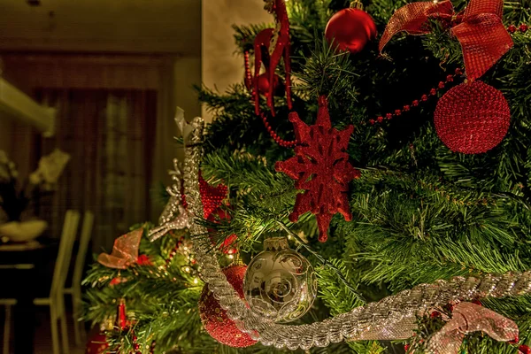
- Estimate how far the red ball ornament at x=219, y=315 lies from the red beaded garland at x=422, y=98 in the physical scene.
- The distance of the red beaded garland at x=422, y=98 from the red ball ornament at x=219, y=315 is about 31.1 centimeters.
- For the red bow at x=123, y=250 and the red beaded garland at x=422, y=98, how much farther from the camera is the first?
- Depth-wise, the red bow at x=123, y=250 exceeds the red beaded garland at x=422, y=98 by 24.0 centimeters.
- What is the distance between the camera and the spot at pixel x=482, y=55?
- In this image, the depth of the spot at pixel x=482, y=55 is roughly 67.7 centimeters.
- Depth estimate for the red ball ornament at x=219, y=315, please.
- Along the camera's viewing axis, the red ball ornament at x=219, y=315 is 76.8 centimeters out.
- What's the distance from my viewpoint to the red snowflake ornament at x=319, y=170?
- The camera is separated from the red snowflake ornament at x=319, y=170 by 71.2 centimeters.
